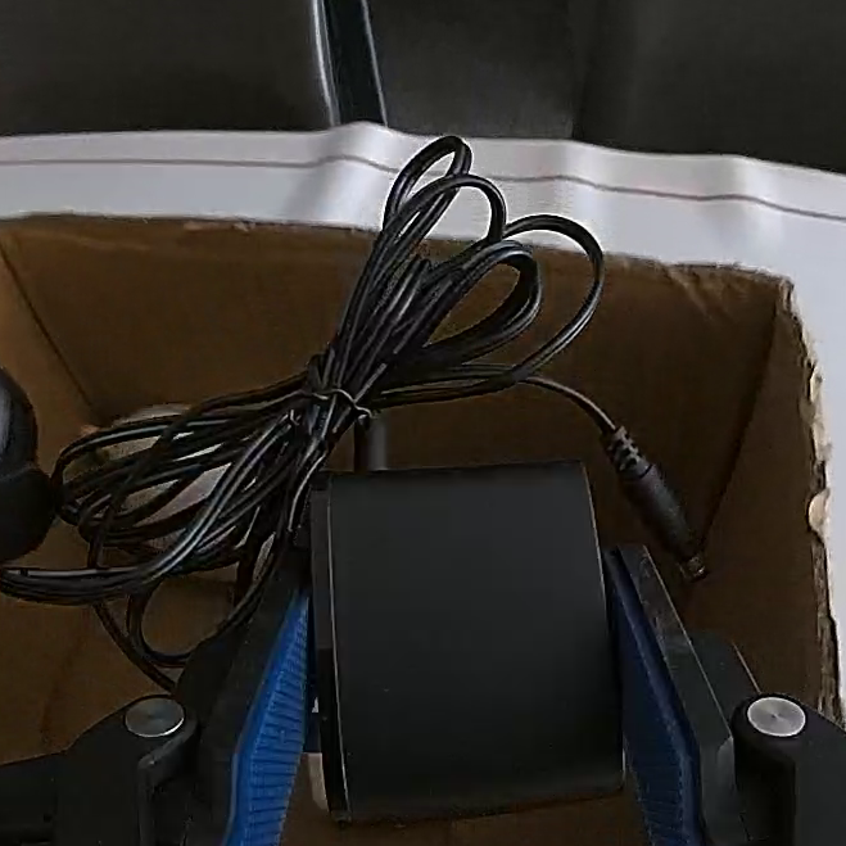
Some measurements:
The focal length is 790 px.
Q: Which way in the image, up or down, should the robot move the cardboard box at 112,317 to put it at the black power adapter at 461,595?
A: down
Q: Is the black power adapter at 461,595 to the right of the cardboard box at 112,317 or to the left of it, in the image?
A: right
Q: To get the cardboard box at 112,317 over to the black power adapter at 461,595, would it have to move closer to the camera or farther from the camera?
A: closer
